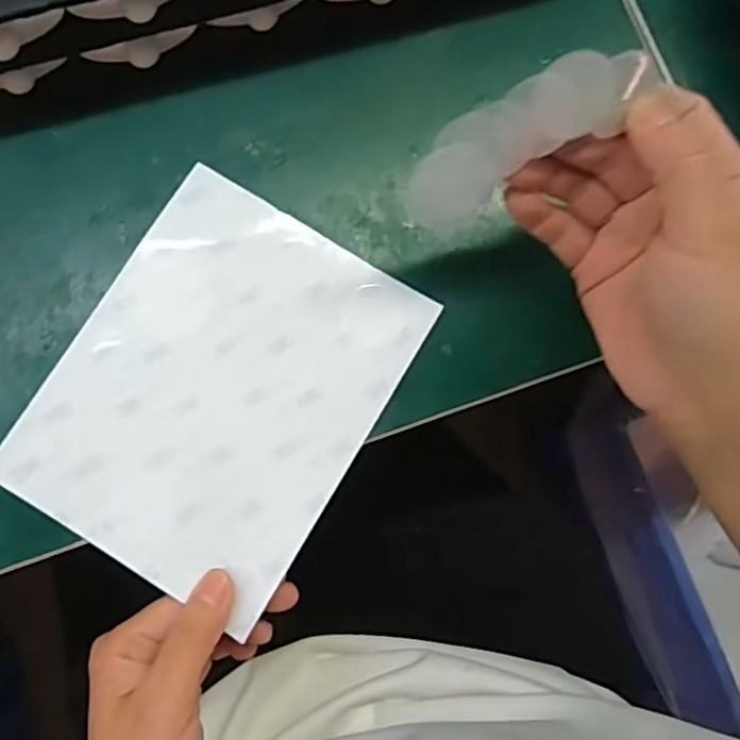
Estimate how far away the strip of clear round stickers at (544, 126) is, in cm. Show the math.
Edge pixels: (405, 209), (651, 57)
Actual span ~ 10.7 cm
Apparent span = sqrt((651 - 405)**2 + (209 - 57)**2) = 289 px
Focal length ~ 650 px
Depth = focal length * actual span / apparent span = 650 * 10.7 / 289 = 24.1 cm
